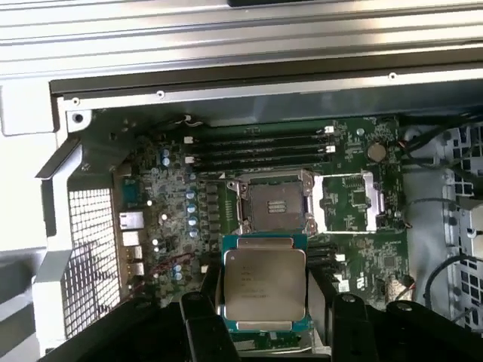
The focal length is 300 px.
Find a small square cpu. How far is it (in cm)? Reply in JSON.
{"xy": [264, 288], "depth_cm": 15.3}
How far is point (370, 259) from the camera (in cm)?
32.9
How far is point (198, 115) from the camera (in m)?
0.278
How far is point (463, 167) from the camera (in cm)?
32.0
